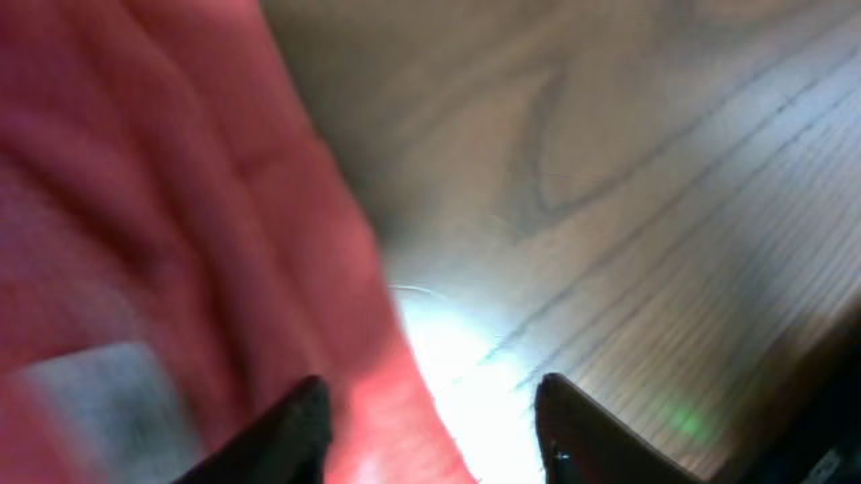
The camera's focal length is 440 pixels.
| the fabric located at [186, 241] approach-axis distance ahead of gripper | 4.3 centimetres |
| the fabric located at [186, 241] in-plane fingertip correction | Left: 7.1 centimetres, then up: 1.7 centimetres |
